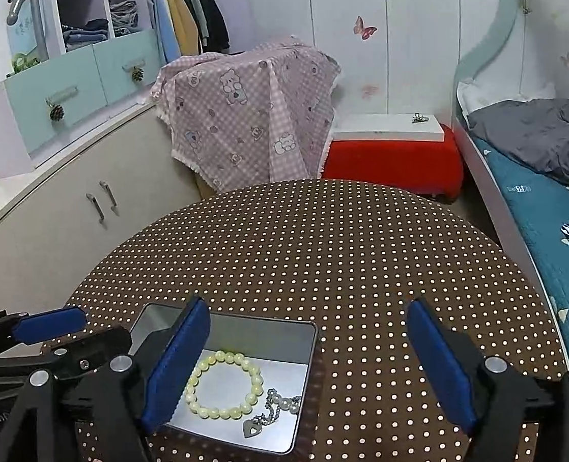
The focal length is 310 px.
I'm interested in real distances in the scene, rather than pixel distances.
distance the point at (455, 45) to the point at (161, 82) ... 56.1 inches
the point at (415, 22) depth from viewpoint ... 48.6 inches
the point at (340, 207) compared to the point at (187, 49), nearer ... the point at (340, 207)
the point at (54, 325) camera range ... 6.5 inches
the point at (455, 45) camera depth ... 48.8 inches
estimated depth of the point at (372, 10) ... 49.7 inches
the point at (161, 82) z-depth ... 41.0 inches
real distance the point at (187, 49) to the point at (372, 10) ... 36.7 inches
